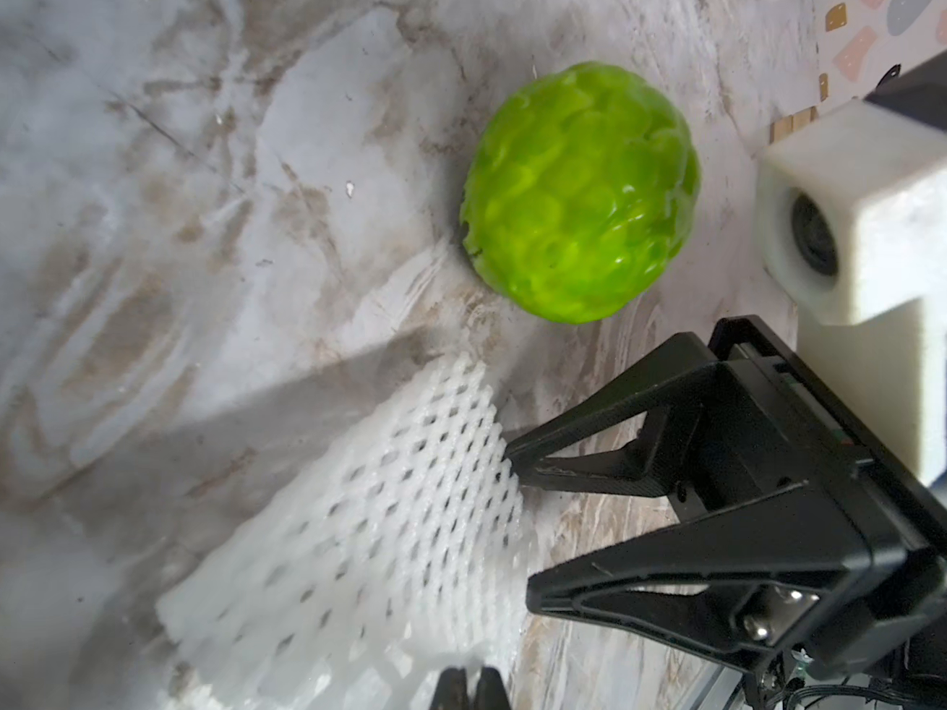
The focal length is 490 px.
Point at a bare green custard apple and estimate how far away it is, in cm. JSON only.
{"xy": [578, 191], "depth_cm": 13.4}
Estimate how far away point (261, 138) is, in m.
0.128
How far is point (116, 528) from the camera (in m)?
0.107
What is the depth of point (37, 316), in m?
0.099
